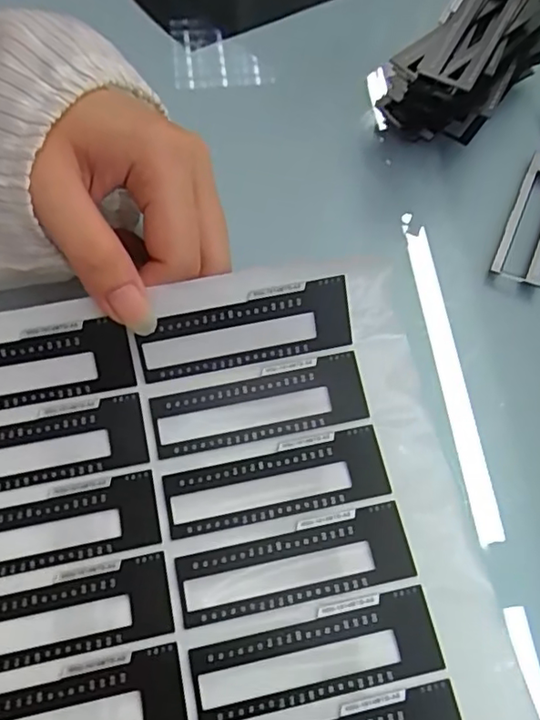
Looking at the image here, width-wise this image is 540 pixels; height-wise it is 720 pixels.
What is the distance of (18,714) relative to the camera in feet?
0.65

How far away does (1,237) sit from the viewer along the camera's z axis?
9.26 inches

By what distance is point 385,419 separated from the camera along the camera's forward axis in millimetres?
246

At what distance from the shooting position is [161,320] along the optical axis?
9.44 inches

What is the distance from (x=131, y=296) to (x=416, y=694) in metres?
0.18

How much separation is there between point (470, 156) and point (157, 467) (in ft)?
0.76

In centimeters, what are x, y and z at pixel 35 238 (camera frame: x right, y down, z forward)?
(-8.8, -4.5, 23.2)

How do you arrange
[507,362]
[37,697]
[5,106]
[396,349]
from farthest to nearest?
1. [507,362]
2. [396,349]
3. [5,106]
4. [37,697]

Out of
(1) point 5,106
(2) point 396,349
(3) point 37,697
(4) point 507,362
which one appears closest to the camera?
(3) point 37,697

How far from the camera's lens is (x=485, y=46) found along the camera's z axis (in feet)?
0.96

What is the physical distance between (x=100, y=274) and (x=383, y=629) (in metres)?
0.16

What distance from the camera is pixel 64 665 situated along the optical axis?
0.669 feet

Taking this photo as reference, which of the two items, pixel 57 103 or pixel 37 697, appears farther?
pixel 57 103

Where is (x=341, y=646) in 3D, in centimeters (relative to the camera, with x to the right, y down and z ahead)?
(2.6, 10.2, 20.8)

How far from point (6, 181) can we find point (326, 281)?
0.12 m

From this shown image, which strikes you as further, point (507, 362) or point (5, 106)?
point (507, 362)

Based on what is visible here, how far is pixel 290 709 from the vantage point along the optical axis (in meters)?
0.20

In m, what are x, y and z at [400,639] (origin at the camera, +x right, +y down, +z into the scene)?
(0.046, 0.100, 0.209)

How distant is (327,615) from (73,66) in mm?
221

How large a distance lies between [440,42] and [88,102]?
0.553 ft

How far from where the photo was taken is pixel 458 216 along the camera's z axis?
1.044 feet

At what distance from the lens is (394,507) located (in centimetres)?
23.2

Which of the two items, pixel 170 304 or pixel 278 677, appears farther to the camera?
pixel 170 304
